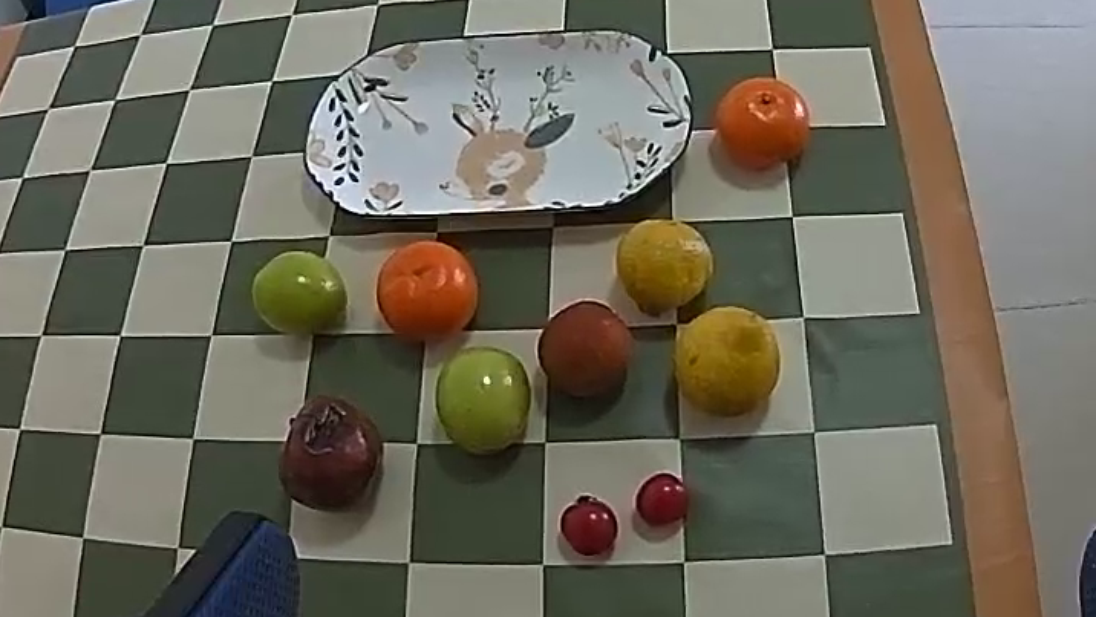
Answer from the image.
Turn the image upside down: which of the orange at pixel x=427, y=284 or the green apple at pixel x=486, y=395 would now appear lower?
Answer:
The orange.
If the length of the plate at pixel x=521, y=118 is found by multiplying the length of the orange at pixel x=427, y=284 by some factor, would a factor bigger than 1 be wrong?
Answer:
No.
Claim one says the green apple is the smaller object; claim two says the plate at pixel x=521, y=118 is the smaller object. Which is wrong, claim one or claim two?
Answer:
Claim two.
